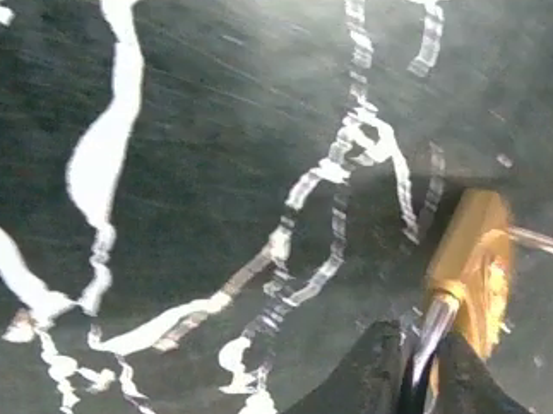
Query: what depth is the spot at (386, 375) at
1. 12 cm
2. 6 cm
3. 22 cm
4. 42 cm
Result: 1. 12 cm
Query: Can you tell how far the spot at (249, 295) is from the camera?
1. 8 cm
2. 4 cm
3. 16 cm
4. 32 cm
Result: 3. 16 cm
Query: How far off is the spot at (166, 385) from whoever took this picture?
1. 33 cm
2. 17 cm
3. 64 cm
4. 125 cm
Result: 2. 17 cm
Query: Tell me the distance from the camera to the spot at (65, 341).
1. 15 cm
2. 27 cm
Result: 1. 15 cm
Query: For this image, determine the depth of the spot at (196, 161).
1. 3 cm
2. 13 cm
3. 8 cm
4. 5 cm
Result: 2. 13 cm
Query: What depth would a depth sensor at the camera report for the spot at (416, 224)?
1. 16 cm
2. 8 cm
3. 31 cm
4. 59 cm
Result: 1. 16 cm
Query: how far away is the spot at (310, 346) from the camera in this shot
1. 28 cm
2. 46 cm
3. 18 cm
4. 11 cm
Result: 3. 18 cm
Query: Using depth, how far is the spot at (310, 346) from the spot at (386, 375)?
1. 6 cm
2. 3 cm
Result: 1. 6 cm
